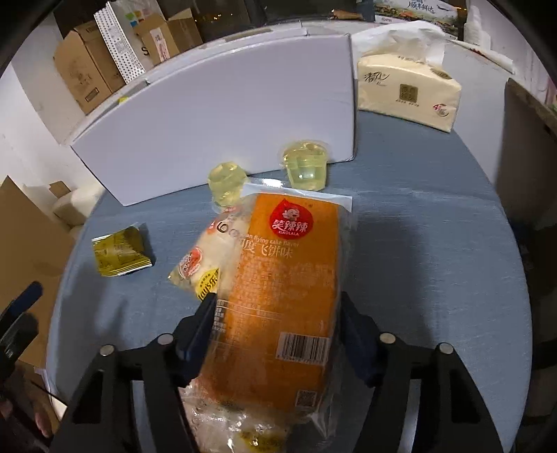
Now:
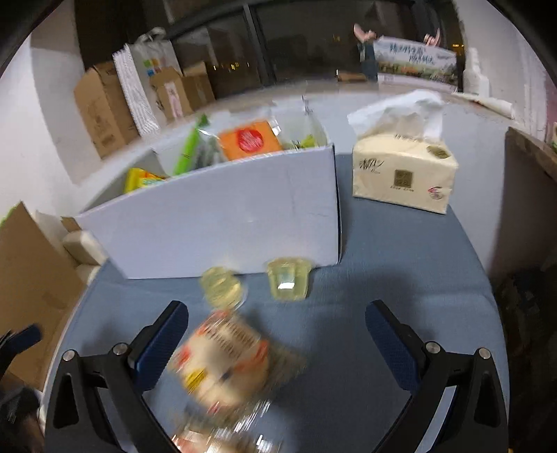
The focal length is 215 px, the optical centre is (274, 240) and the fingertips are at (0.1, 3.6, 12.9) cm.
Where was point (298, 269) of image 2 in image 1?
[316, 154]
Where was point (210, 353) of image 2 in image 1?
[224, 250]
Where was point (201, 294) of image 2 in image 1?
[209, 198]
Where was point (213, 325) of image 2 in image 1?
[226, 220]
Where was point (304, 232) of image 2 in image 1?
[320, 120]
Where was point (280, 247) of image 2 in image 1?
[295, 137]
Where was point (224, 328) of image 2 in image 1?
[238, 221]
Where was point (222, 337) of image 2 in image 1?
[237, 232]
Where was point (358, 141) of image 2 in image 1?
[362, 57]
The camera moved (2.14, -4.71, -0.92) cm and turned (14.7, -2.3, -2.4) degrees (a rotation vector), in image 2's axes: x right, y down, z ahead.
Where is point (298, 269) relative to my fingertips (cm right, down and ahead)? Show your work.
Match in image 1: (316, 154)
Lens distortion: too large to triangulate
Estimated depth ~ 17.2 cm
Right of the camera = (x - centre x) * depth / focal length = (298 - 274) * 17.2 / 215 = 1.9 cm
Down from the camera = (y - centre y) * depth / focal length = (269 - 240) * 17.2 / 215 = 2.3 cm
Offset = (right, down, depth) - fingertips = (1.9, 2.3, 17.2) - (0.1, 3.6, 12.9) = (1.8, -1.3, 4.3) cm
Would the fingertips close on that exact spot? no
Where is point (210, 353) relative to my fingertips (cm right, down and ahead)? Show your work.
Match in image 1: (224, 250)
Lens distortion: too large to triangulate
Estimated depth ~ 14.5 cm
Right of the camera ~ -4.9 cm
Down from the camera ~ 8.7 cm
Offset = (right, down, depth) - fingertips = (-4.9, 8.7, 14.5) - (0.1, 3.6, 12.9) = (-5.0, 5.1, 1.6) cm
Would the fingertips close on that exact spot? no
